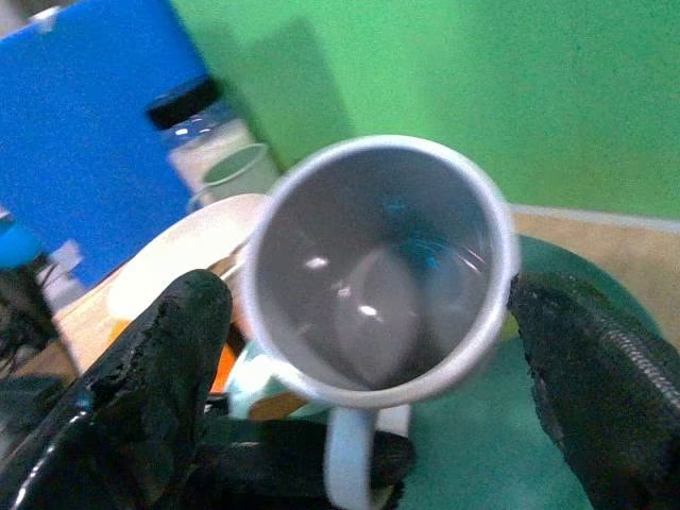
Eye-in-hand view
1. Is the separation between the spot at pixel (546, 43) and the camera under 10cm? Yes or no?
No
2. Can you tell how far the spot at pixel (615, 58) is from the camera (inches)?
8.6in
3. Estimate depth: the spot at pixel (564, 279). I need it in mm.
82mm
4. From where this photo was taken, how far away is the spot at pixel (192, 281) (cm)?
8.7cm
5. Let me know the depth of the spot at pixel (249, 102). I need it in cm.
51.2cm
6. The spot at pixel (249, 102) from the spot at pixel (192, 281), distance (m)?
0.470m
